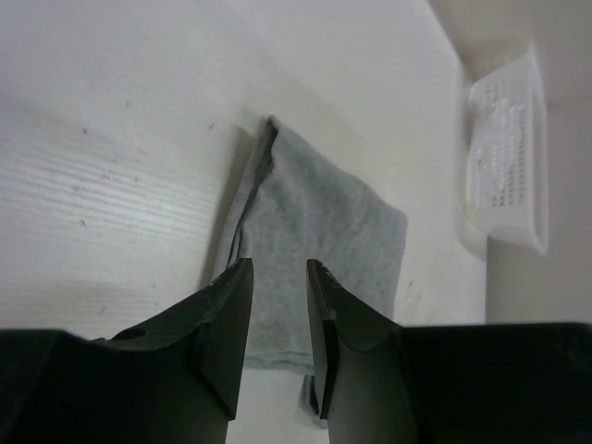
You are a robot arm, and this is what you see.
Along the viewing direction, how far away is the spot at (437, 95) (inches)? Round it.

Around 22 in

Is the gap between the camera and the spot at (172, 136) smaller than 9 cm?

No

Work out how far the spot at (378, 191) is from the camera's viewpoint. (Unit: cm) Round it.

Around 40 cm

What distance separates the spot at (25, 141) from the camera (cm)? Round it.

Around 16 cm

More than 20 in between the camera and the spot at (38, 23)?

No

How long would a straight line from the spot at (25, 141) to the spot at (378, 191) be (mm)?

Around 327 mm

